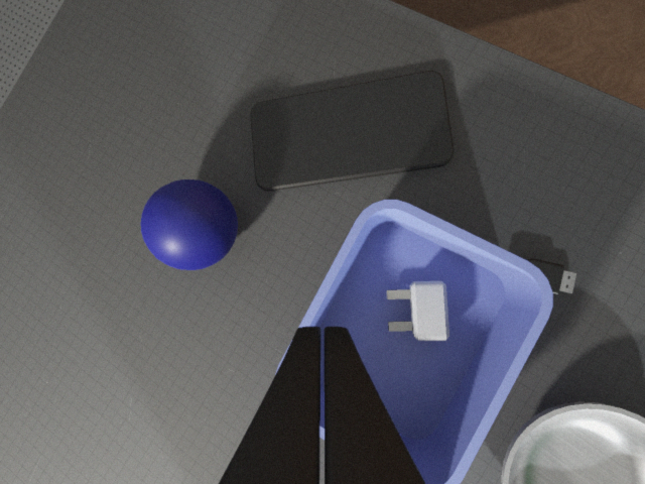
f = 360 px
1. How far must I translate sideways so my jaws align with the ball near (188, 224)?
Left: 8.7 cm.
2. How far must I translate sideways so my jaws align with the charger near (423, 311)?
Right: 6.8 cm.
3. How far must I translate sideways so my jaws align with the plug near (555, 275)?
Right: 15.8 cm.
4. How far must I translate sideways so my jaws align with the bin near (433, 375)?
Right: 7.9 cm.
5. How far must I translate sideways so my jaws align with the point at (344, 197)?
Right: 1.7 cm.
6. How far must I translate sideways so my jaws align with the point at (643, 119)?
Right: 22.4 cm.
